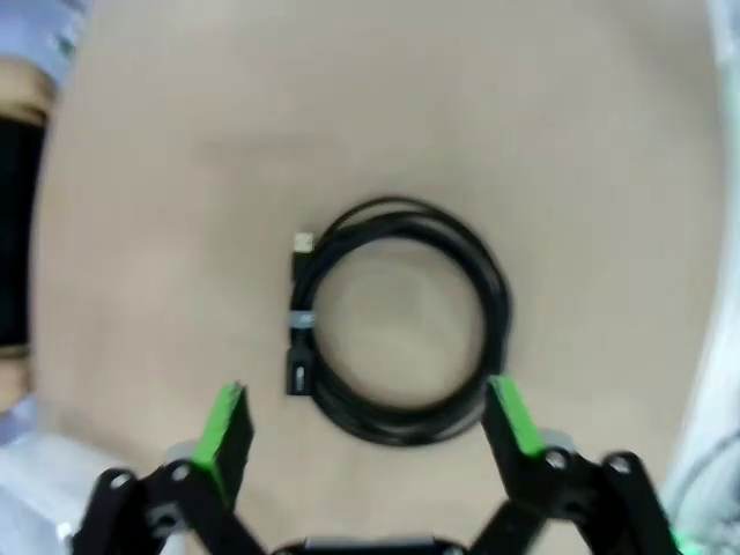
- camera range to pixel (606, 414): 26.1 cm
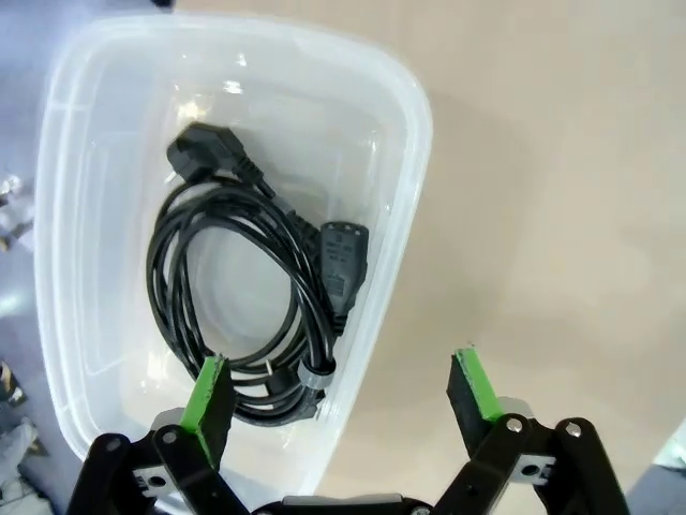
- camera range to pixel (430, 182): 25.9 cm
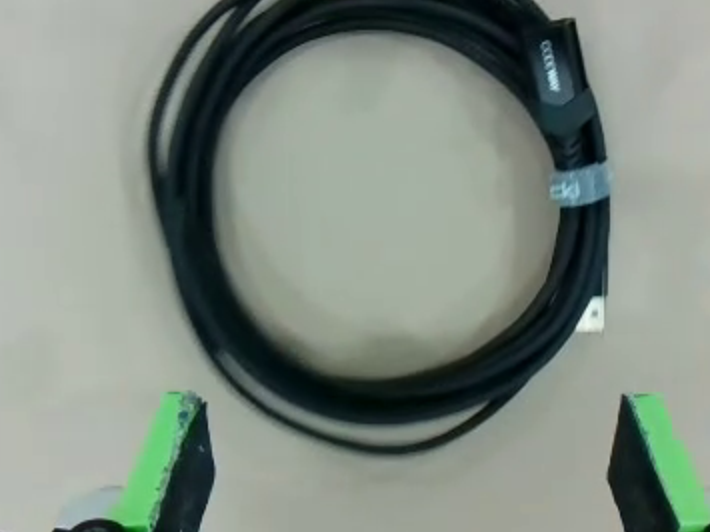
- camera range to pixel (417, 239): 23.4 cm
